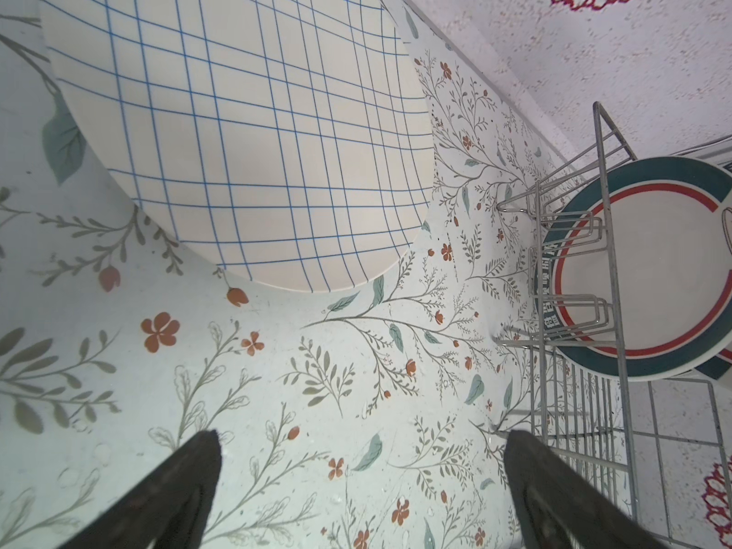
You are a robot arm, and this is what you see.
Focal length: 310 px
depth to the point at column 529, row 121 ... 0.457 meters
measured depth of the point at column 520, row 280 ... 0.371 meters
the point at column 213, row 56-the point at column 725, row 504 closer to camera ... the point at column 213, row 56
